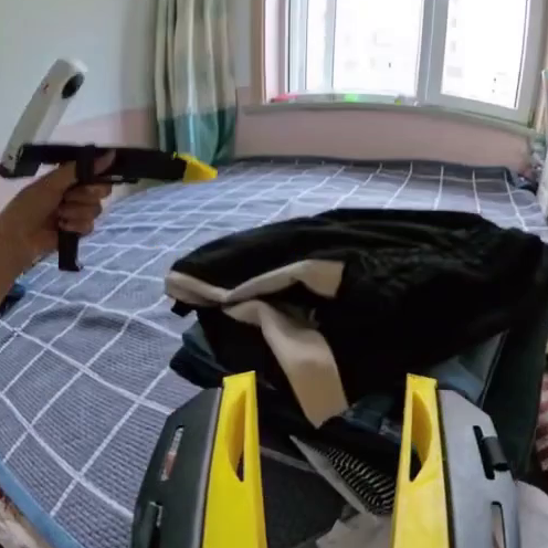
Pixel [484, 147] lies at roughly 60 in from the camera.
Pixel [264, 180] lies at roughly 69 in from the camera.
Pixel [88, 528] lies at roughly 11 in from the camera.
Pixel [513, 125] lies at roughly 55 in from the camera.
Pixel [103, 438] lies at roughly 17 in from the camera.
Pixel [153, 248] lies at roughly 43 in from the camera.
